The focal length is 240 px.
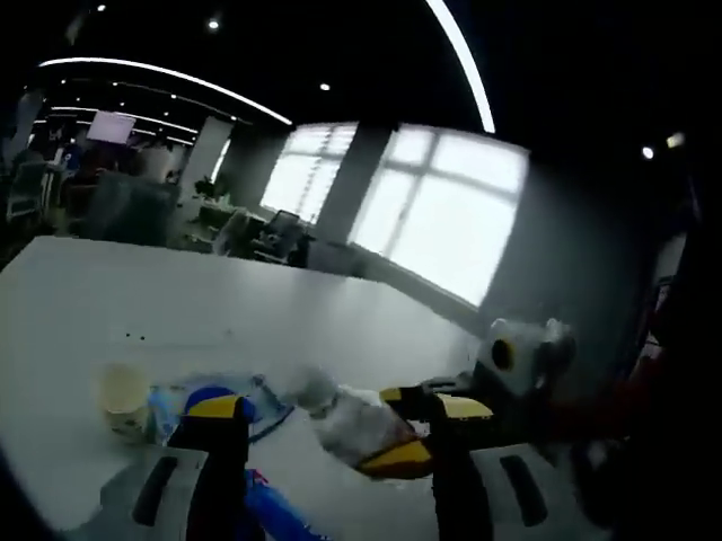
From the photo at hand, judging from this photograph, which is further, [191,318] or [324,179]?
[324,179]

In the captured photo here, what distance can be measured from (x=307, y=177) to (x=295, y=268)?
3.129m

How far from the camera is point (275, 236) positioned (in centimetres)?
264.4

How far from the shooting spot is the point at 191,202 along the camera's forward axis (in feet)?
7.276

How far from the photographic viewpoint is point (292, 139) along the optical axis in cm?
403.0

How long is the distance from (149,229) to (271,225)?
2.101 metres

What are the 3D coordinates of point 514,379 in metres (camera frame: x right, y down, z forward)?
(0.125, 0.073, 0.140)

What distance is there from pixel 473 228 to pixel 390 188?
3.740 ft

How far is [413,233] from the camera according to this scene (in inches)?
100.31

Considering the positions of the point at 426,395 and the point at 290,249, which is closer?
the point at 426,395

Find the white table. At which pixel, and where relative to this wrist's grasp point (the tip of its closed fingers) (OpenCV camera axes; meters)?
(226, 293), offset (-0.351, -0.023, 0.487)

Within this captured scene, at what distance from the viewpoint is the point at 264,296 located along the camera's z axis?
2.269ft

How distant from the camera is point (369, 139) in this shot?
9.517ft

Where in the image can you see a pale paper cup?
[124, 397]

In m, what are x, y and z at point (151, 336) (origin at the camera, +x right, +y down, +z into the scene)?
(-0.375, 0.098, 0.324)

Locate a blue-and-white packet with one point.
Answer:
(220, 395)

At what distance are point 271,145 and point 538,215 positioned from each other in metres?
4.914

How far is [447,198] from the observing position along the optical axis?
7.554ft

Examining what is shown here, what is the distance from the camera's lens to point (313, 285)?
0.969 meters

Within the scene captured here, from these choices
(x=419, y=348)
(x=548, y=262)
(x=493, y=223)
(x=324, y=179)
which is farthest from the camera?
(x=324, y=179)
